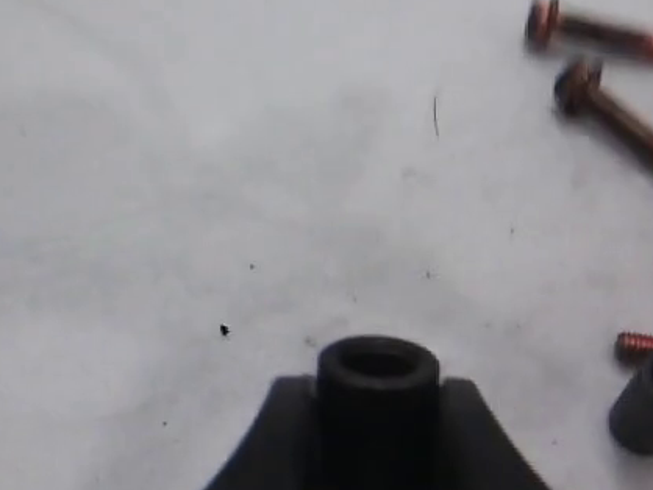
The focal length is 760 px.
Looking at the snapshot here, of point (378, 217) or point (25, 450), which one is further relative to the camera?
point (378, 217)

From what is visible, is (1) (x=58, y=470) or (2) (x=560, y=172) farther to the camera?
(2) (x=560, y=172)

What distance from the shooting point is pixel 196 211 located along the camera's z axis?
0.246 metres

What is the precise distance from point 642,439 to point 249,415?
104mm

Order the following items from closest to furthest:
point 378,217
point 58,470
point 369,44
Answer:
point 58,470
point 378,217
point 369,44

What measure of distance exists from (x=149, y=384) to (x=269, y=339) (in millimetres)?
35

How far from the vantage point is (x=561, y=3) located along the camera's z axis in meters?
0.294

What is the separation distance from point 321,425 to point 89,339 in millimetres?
133

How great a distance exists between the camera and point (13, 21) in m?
0.292

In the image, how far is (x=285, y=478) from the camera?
8.7 cm

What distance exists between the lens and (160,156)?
0.257 meters

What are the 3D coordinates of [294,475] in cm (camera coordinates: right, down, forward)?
(-0.4, 2.7, 8.9)

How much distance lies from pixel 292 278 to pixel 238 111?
0.070 m

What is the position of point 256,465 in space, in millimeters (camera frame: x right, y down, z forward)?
(-8, 25, 89)

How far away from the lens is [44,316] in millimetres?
227

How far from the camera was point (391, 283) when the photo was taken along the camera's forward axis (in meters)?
0.230

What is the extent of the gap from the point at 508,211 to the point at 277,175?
77 millimetres

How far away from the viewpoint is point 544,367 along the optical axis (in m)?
0.215

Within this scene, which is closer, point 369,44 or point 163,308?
point 163,308

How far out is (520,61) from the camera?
10.95 inches

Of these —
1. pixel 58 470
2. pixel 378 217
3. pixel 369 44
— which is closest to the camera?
pixel 58 470

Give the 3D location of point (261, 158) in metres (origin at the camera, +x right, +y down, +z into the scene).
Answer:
(-0.022, -0.029, 0.256)

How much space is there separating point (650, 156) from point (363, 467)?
0.617 feet
